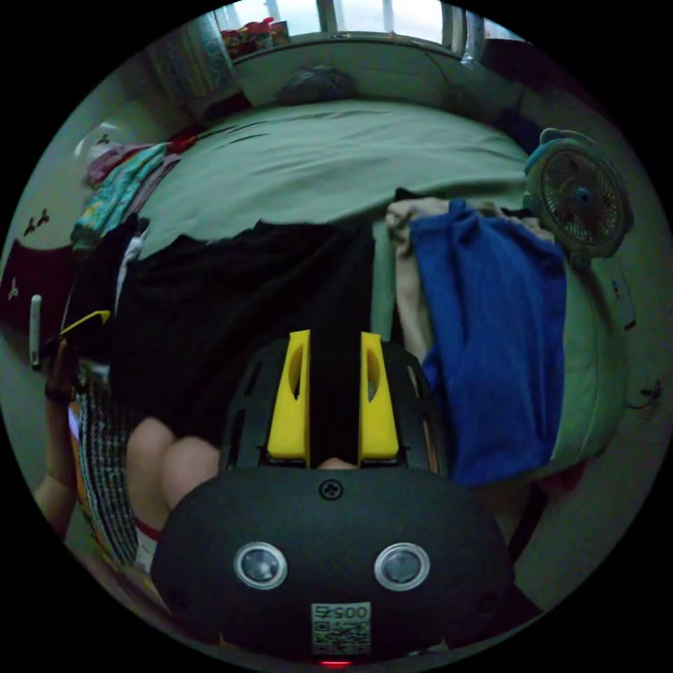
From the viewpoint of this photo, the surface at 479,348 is 13.8 cm away.
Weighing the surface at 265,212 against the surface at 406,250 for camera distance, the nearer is the surface at 406,250.
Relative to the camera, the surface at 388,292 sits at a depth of 23.9 cm.
